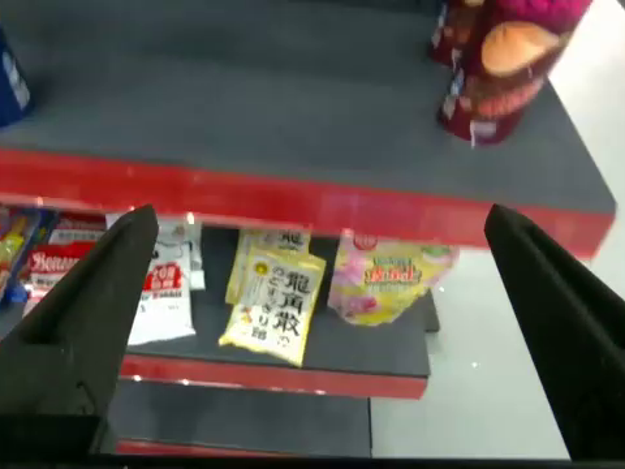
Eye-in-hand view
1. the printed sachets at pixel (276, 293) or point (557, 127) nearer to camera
point (557, 127)
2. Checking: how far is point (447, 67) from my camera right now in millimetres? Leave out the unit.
446
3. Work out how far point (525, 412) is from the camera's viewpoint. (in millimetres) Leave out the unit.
1218
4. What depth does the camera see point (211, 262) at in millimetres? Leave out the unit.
755
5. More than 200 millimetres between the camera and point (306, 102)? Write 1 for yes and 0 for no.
1
